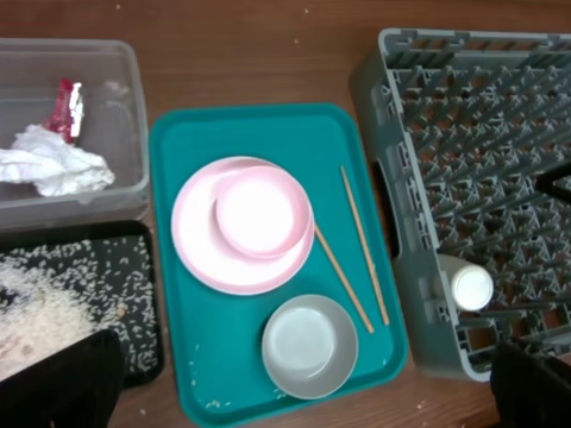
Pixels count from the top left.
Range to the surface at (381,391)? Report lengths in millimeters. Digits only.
513

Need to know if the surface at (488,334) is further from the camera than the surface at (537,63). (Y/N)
N

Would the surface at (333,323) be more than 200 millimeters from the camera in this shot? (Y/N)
Y

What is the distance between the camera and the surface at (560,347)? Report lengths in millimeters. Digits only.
487

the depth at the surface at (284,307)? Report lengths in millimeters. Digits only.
496

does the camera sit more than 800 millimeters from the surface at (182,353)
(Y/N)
N

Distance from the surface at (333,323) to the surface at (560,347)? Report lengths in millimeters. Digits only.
305

